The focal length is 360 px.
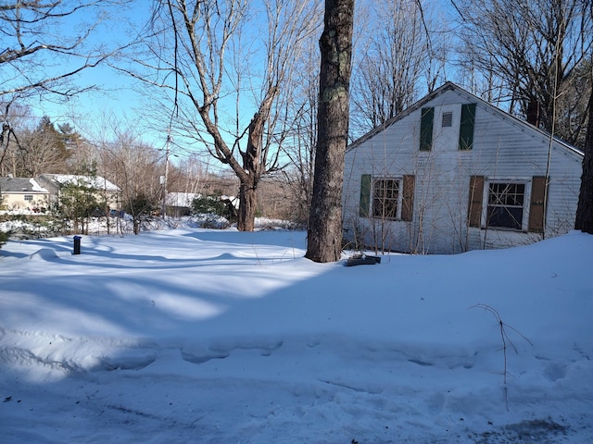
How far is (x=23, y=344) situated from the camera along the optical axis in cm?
239

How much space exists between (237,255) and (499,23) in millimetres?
18511

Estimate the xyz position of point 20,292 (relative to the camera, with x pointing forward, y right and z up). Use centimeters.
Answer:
(301, -233, -60)

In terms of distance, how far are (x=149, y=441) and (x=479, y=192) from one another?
10654mm

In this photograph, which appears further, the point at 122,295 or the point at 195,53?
the point at 195,53

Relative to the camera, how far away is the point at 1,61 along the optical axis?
7.52m

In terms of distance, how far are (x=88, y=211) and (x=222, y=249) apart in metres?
9.03

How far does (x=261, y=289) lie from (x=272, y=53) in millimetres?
13232

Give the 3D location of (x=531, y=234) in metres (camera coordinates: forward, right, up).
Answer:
(9.60, 6.34, -0.34)

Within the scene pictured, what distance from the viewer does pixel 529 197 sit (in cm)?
967

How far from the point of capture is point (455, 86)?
10680mm

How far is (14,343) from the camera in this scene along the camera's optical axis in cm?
241

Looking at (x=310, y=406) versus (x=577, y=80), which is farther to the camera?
(x=577, y=80)

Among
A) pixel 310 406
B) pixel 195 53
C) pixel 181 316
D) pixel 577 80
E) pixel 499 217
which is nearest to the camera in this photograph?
pixel 310 406

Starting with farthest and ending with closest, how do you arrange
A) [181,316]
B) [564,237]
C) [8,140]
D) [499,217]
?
1. [499,217]
2. [8,140]
3. [564,237]
4. [181,316]

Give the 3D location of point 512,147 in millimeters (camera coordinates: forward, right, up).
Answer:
(9961, 6063, 2090)

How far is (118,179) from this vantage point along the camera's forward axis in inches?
599

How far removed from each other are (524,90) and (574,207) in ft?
38.8

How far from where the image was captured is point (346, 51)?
14.3 feet

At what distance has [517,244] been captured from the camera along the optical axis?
9.77m

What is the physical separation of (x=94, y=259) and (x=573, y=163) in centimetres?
1095

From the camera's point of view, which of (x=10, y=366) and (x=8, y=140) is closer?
(x=10, y=366)

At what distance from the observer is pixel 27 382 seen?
2.17 m
